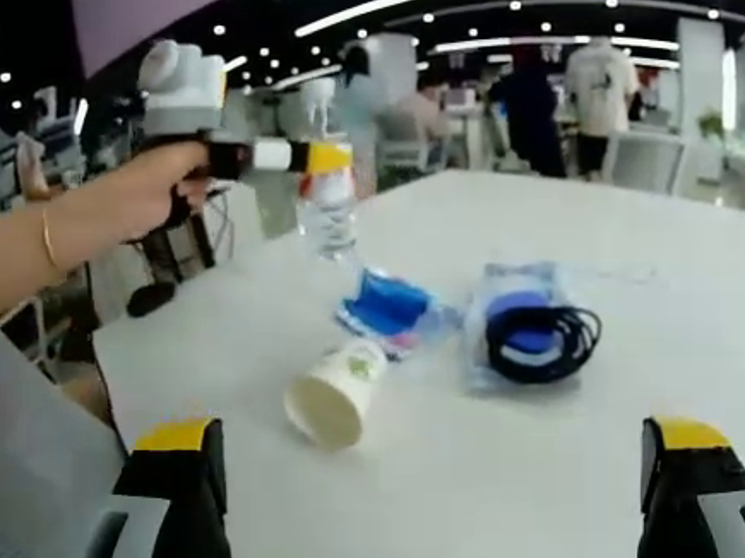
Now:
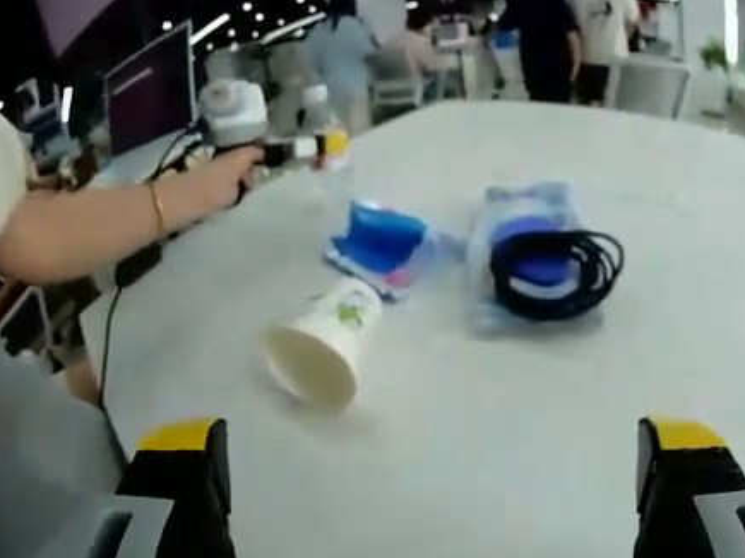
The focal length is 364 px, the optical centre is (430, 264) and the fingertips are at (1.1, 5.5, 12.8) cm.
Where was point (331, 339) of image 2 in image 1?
[341, 386]
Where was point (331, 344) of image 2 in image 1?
[341, 390]
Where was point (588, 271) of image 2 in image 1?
[570, 341]
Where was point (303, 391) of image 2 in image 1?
[314, 429]
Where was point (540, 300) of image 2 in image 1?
[526, 366]
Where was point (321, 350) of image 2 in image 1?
[331, 394]
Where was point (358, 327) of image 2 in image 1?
[366, 379]
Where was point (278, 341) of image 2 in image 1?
[292, 386]
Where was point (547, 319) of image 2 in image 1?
[532, 382]
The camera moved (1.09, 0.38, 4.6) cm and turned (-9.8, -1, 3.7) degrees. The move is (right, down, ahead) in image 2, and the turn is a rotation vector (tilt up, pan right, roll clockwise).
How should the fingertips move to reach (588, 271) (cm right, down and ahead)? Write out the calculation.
Match in image 1: (570, 341)
Lens distortion: too large to triangulate
Depth by eye: about 28.2 cm
Right of the camera: about 13.1 cm
Down from the camera: about 0.5 cm
Offset = (right, down, depth) - fingertips = (13.1, 0.5, 28.2) - (1.1, 5.5, 12.8) = (12.0, -5.0, 15.4) cm
Between the fingers? no
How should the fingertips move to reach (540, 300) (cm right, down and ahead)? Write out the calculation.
Match in image 1: (526, 366)
Lens distortion: small
With the camera's turn undone = (526, 366) rotated by (9.8, 1, -3.7) degrees = (534, 295)
Disparity in x = 534 - 540 = -6 px, too small to triangulate
Depth by eye: about 26.0 cm
Right of the camera: about 8.2 cm
Down from the camera: about 2.6 cm
Offset = (right, down, depth) - fingertips = (8.2, 2.6, 26.0) - (1.1, 5.5, 12.8) = (7.1, -2.9, 13.2) cm
Between the fingers? no
